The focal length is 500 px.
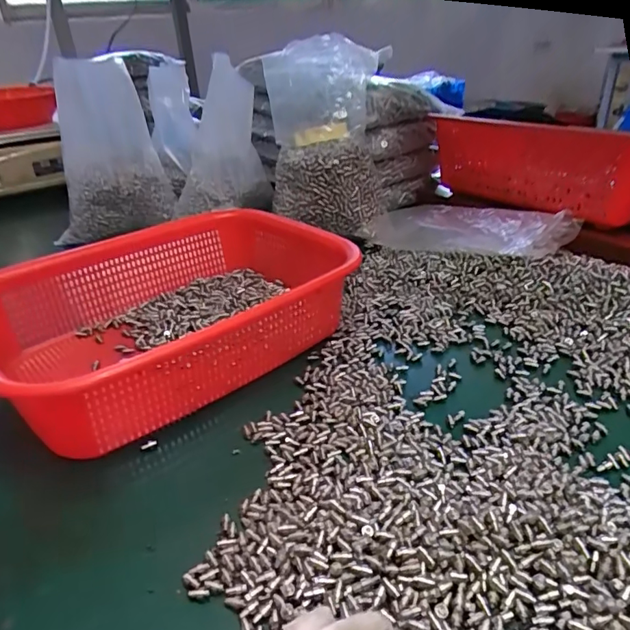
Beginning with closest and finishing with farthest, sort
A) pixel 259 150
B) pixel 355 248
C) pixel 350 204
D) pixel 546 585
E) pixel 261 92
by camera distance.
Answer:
1. pixel 546 585
2. pixel 355 248
3. pixel 350 204
4. pixel 261 92
5. pixel 259 150

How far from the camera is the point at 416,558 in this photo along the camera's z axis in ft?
0.788

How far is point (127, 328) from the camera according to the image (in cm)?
46.8

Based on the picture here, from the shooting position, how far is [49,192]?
0.919 meters

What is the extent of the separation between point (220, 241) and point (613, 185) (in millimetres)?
412

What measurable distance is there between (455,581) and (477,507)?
0.143 ft

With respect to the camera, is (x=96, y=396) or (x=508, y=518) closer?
(x=508, y=518)

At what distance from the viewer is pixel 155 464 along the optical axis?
0.346m

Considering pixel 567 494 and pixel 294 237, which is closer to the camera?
pixel 567 494

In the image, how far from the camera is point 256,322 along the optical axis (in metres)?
0.350

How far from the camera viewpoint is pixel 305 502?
0.280 metres

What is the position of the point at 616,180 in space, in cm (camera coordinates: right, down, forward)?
(30.5, -13.6, 50.8)

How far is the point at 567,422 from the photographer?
0.327 m

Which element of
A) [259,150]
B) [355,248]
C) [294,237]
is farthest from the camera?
[259,150]

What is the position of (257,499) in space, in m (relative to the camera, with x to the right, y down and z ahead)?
(-0.033, 0.105, 0.285)

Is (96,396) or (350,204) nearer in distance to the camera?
(96,396)

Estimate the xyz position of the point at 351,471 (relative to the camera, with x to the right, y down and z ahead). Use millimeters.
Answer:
(22, 93, 297)

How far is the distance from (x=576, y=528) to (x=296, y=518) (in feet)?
0.462

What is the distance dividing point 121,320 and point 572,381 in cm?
38.9

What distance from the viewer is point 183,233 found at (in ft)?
1.705

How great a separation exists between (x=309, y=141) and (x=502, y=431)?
41.3 centimetres

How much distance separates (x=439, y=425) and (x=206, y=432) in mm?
163

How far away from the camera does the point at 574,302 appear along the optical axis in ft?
1.417
